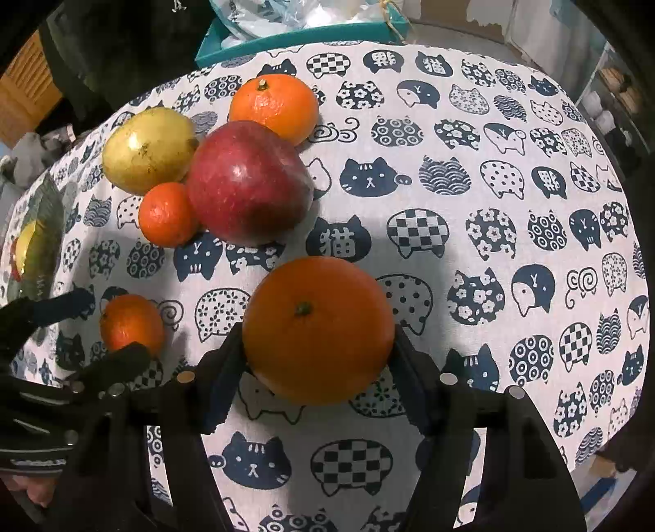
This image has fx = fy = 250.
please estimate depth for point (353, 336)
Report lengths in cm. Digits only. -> 8.4
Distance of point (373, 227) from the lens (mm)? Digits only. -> 152
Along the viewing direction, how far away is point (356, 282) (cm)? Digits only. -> 9.4
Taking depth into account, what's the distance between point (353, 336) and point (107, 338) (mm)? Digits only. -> 140
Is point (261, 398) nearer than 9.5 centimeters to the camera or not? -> No
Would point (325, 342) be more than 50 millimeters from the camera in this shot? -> Yes
